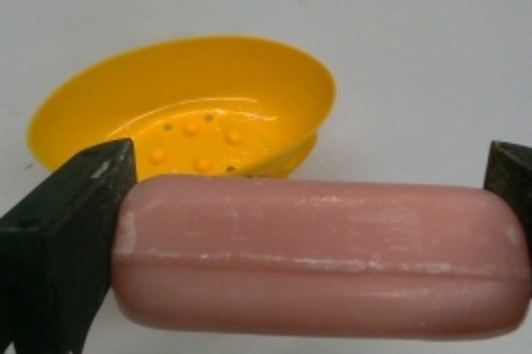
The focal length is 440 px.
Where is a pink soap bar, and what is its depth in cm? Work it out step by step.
Position in the image: (273, 257)
Edges: (115, 250), (529, 266)
Span in the image = sqrt((529 - 115)^2 + (266 - 250)^2) = 414 px
Real span ≈ 7.1 cm
Distance from the camera = focal length * real span / span in the image = 440 * 7.1 / 414 = 7.5 cm
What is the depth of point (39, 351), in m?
0.066
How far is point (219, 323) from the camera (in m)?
0.073
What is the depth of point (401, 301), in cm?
7.1
